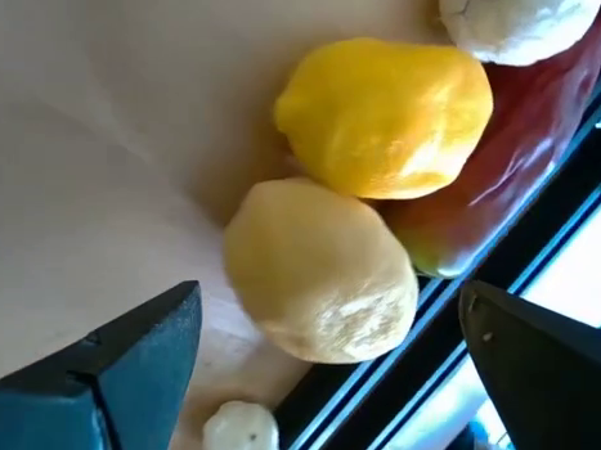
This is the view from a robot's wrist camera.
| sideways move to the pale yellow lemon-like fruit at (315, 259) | 0.3 centimetres to the left |
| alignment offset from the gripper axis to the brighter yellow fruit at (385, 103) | 1.5 centimetres to the right and 4.8 centimetres up |
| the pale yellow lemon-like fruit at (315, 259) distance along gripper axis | 1.2 centimetres |
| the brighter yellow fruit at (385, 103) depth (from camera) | 11.2 centimetres |
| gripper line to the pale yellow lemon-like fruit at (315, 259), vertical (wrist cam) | 0.6 centimetres up |
